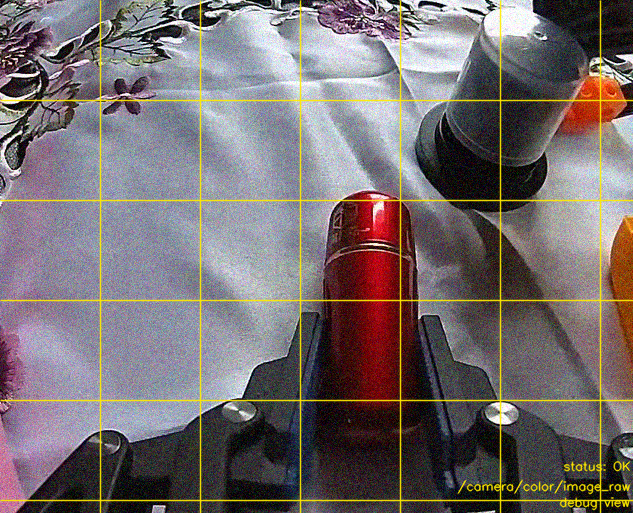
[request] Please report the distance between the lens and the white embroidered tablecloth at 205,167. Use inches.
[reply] about 6.3 in
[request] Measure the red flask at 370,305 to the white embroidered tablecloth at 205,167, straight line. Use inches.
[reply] about 3.4 in
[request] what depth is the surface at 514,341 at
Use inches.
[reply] about 5.1 in
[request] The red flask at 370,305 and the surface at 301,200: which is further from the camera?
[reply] the surface at 301,200
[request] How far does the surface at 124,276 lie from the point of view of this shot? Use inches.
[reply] about 5.2 in
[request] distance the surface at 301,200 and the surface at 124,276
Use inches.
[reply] about 2.6 in
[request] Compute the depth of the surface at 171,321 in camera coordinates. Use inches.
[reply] about 4.9 in
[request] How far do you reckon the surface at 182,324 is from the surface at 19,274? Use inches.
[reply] about 2.6 in
